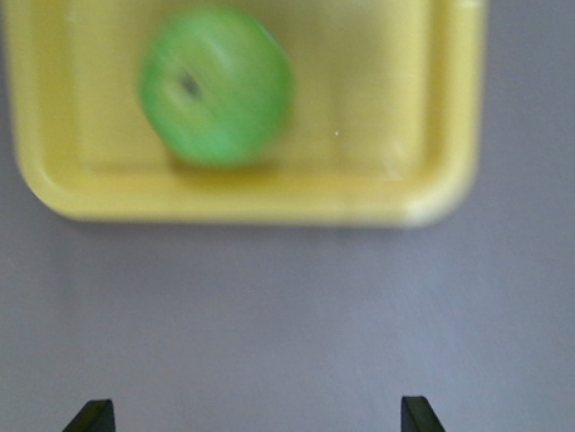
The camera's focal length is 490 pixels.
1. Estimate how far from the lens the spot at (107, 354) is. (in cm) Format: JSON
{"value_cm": 33.8}
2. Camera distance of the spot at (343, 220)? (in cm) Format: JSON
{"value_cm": 30.0}
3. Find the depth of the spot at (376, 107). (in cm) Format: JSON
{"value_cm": 28.5}
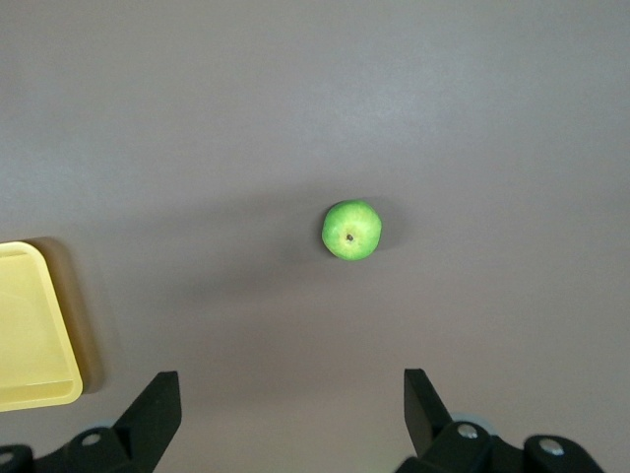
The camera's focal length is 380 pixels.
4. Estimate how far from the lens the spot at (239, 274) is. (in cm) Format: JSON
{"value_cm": 56.7}
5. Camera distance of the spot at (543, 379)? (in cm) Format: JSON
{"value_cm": 58.9}
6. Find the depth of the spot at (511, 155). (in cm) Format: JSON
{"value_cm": 51.4}
